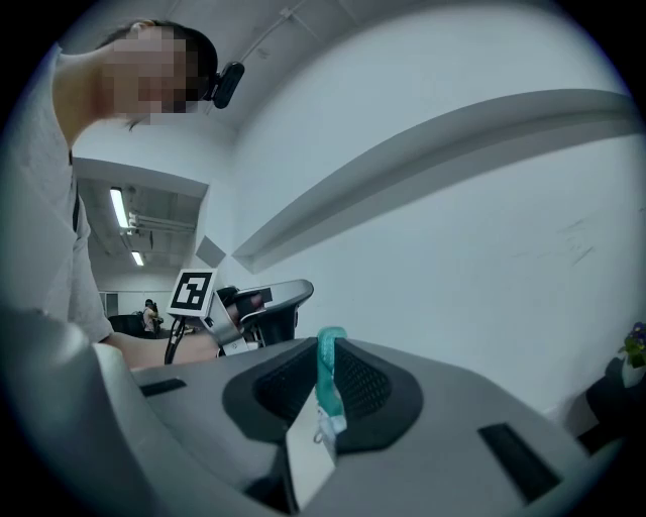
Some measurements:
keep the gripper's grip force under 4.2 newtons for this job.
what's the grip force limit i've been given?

the grip force has to stay under 4.2 newtons.

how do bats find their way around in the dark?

most bats use echolocation, making high-pitched sounds and listening for the echoes.

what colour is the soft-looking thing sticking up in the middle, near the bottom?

teal green

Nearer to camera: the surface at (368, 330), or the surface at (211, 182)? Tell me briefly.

Closer: the surface at (368, 330)

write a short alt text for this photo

a fisheye view from a grey gripper in a white room, with someone in a light top leaning in at the left.

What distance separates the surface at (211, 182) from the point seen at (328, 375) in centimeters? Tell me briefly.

roughly 151.3 centimetres

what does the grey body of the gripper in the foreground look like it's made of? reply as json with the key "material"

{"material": "plastic"}

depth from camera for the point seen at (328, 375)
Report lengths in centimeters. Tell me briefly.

I'd estimate 9.9 centimetres.

